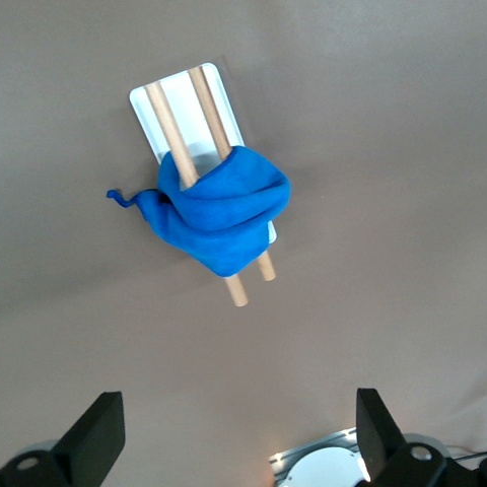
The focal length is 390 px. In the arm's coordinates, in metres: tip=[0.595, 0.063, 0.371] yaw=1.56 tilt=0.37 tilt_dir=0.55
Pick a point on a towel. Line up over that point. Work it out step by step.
Towel: at (215, 220)
Going straight down, the gripper lands at: (206, 221)
Error right in the picture ≈ 0.008 m
Error up in the picture ≈ 0.000 m
Picture right, in the arm's axes = (cos(yaw), sin(yaw)) = (cos(1.56), sin(1.56)) = (0.011, 1.000)
Picture up, in the arm's axes = (-sin(yaw), cos(yaw)) = (-1.000, 0.011)
Move = error right × picture right + error up × picture up = 0.008 × (0.011, 1.000) + 0.000 × (-1.000, 0.011) = (0.000, 0.008) m
Target = tip + move = (0.595, 0.063) + (0.000, 0.008) = (0.595, 0.071) m
Distance to move = √(0.000² + 0.008²) = 0.008 m
Lined up to begin with (within 0.02 m)? 0.008 < 0.02, so yes
